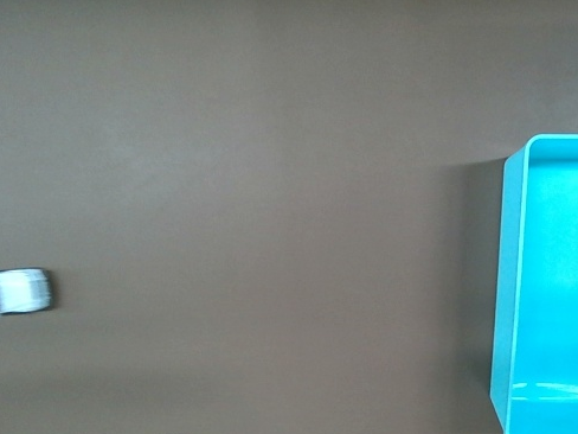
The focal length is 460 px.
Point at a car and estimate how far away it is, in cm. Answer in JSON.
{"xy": [12, 293], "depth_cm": 54.3}
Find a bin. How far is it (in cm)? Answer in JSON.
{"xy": [509, 293], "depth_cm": 48.9}
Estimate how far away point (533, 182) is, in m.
0.540
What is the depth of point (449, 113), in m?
0.530
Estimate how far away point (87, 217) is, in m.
0.559
